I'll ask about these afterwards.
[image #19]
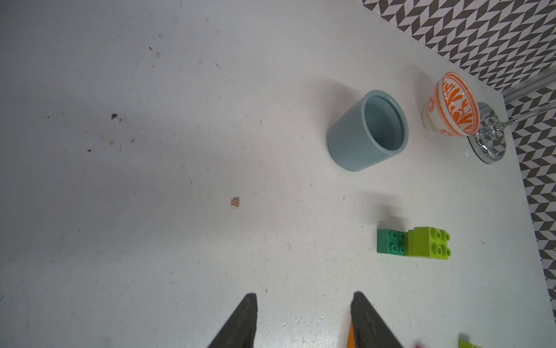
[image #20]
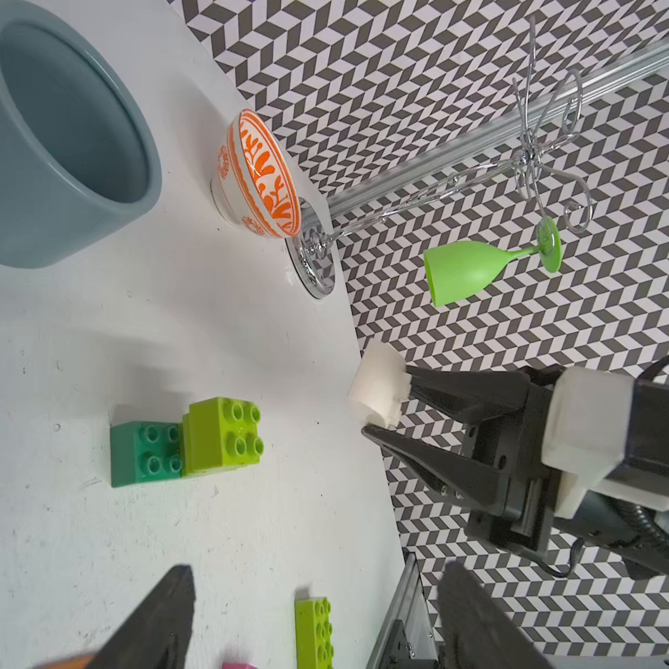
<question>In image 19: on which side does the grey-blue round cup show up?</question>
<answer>Right</answer>
